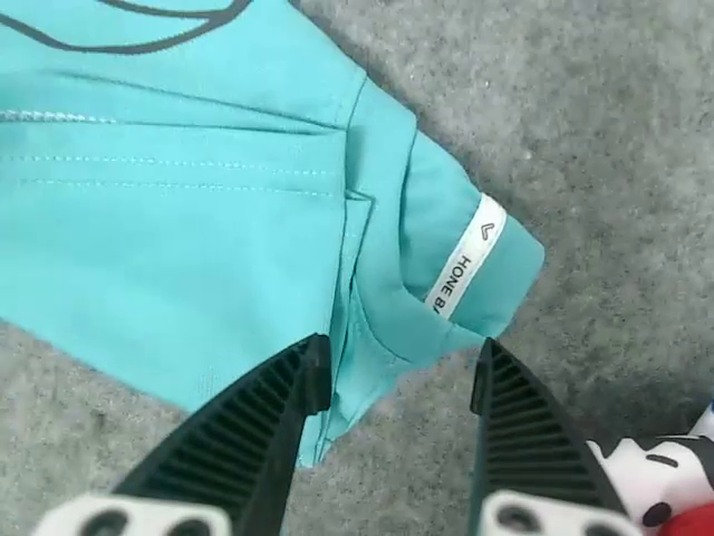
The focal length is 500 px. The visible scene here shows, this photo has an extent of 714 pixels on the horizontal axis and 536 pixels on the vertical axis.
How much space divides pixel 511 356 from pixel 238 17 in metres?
0.130

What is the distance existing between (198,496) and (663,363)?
186 mm

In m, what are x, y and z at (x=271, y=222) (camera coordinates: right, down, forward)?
(-0.032, -0.015, 0.165)

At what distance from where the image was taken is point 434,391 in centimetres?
18.7

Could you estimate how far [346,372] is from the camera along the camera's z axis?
173mm

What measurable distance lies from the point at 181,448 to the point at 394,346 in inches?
3.66

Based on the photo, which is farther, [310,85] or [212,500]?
[310,85]

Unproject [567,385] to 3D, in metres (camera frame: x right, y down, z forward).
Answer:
(0.076, 0.045, 0.194)

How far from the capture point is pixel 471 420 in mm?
191

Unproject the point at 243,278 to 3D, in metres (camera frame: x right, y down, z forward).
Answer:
(-0.041, 0.003, 0.168)

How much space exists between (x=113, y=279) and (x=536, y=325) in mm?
148

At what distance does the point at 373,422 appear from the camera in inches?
7.31

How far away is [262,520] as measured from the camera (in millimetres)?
85

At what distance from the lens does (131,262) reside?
0.534 feet

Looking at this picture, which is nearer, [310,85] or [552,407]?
[552,407]

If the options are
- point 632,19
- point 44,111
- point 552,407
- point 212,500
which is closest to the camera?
point 212,500

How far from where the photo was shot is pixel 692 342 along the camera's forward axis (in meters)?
0.199

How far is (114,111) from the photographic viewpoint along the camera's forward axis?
0.157 metres

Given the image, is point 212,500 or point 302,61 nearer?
point 212,500

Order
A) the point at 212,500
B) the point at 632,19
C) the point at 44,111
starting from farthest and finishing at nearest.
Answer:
the point at 632,19 > the point at 44,111 > the point at 212,500

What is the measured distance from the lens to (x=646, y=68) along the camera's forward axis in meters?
0.179

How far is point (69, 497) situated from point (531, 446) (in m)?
0.165
